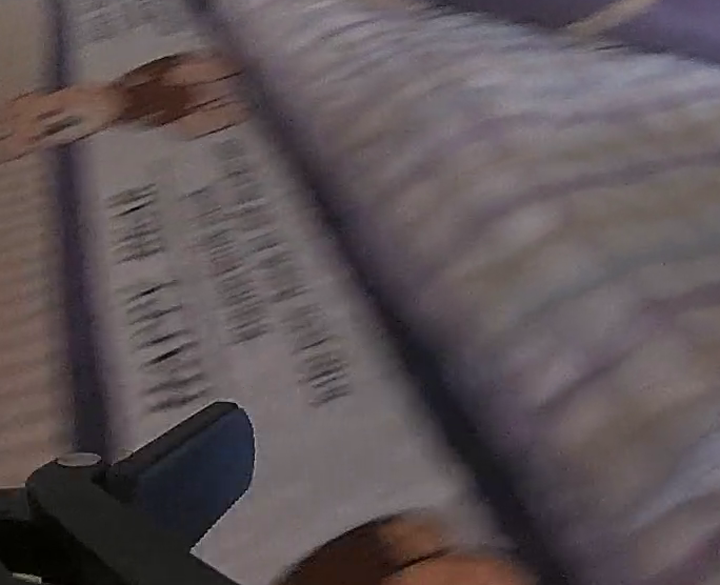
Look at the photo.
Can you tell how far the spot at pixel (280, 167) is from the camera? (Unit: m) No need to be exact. Roughly 0.57 m.
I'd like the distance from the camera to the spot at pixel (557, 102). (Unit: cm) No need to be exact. Estimated at 44 cm.
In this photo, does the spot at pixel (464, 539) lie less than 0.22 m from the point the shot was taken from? no
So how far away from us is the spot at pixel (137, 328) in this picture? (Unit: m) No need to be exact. 0.45 m from the camera.
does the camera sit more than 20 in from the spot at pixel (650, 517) no
